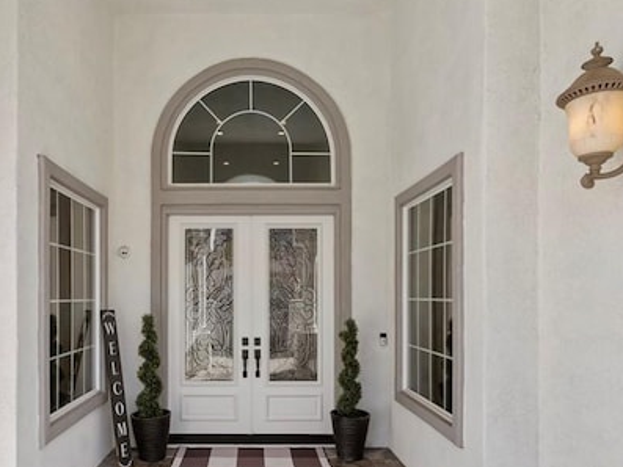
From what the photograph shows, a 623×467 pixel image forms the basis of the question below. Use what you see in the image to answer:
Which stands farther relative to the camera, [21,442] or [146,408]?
[146,408]

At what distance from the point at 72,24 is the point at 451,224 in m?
3.05

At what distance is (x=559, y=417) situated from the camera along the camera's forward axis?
2.88m

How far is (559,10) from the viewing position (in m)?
3.09

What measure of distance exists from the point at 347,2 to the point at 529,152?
2.58 metres

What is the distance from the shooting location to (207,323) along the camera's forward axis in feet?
16.1

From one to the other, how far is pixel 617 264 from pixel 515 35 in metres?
1.44

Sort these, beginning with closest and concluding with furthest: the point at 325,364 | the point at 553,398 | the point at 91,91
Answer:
1. the point at 553,398
2. the point at 91,91
3. the point at 325,364

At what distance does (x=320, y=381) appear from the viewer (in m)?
4.99

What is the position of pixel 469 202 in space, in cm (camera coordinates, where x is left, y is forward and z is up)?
(-92, 326, 17)

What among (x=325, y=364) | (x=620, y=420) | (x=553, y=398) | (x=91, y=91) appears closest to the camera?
(x=620, y=420)

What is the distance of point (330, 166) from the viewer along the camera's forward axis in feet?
16.9

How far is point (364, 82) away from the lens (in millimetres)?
5182

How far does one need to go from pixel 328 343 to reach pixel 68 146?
2898 millimetres

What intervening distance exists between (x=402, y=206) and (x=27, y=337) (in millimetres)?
3133

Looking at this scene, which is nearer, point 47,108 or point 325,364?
point 47,108

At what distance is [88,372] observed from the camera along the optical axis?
4.00 meters

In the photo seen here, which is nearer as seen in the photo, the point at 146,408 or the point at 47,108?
the point at 47,108

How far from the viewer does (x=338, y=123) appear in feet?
16.8

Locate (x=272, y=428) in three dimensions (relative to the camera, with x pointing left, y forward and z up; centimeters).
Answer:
(38, 489, -189)

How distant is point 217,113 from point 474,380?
134 inches

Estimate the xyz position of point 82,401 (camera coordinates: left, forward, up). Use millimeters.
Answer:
(1744, 3703, -1284)

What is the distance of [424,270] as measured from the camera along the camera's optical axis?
4.20m
